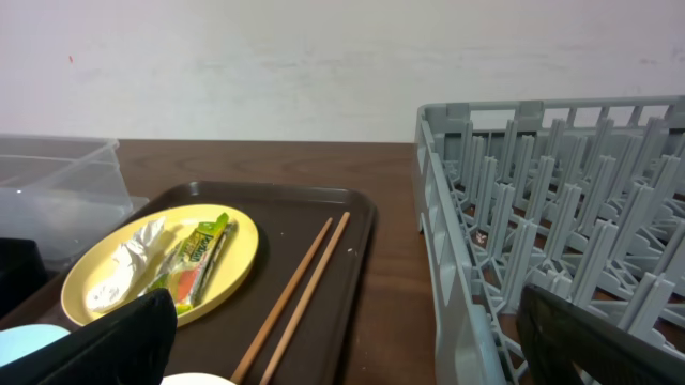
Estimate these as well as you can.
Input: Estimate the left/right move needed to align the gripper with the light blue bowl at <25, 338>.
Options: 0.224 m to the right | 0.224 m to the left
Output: 0.224 m to the left
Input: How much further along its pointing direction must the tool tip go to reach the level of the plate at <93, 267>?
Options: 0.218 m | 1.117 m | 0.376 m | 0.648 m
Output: 0.218 m
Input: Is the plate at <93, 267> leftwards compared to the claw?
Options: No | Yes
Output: Yes
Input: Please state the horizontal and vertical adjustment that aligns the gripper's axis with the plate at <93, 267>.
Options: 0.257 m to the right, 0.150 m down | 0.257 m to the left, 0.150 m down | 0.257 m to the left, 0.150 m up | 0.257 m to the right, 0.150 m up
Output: 0.257 m to the left, 0.150 m down
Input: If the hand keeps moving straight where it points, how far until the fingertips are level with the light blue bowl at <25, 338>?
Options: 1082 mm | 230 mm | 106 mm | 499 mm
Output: 106 mm
